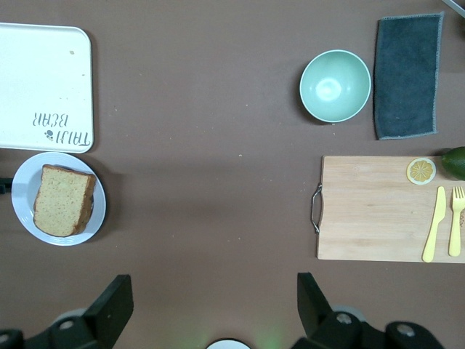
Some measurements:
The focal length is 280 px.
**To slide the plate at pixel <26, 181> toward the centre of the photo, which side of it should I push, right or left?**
left

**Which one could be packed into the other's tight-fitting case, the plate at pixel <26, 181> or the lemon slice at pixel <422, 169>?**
the lemon slice

